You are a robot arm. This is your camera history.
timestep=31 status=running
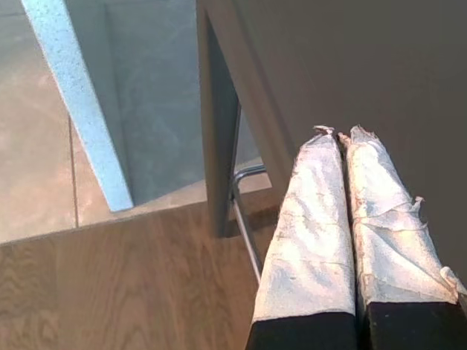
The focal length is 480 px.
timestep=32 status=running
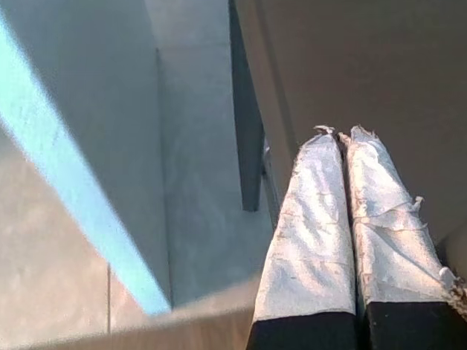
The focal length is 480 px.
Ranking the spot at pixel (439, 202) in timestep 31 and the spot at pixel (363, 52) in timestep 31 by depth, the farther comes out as the spot at pixel (363, 52) in timestep 31.
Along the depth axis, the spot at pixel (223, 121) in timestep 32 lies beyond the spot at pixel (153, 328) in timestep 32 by 0.240 meters.
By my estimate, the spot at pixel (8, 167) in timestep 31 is 0.965 meters from the camera.
